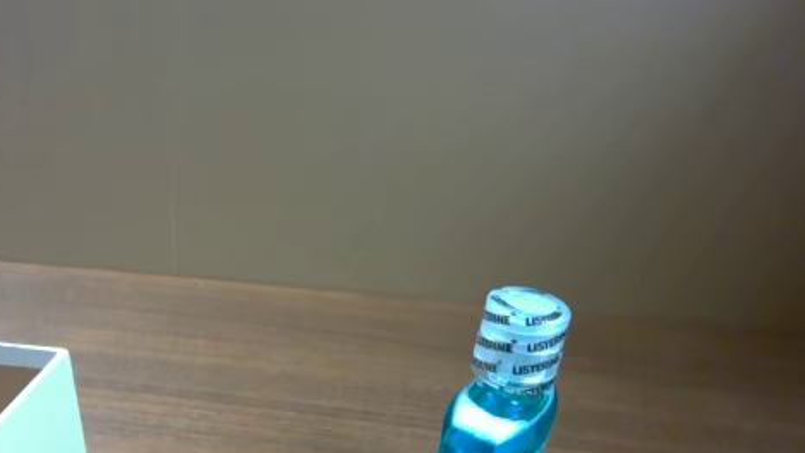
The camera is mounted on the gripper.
open gripper how much for the white cap at (527,316)?
1. 65 mm
2. 31 mm
3. 139 mm
4. 298 mm
2
Camera-to-teal bottle at (500,414) range?
1. 210 mm
2. 835 mm
3. 419 mm
4. 105 mm
1
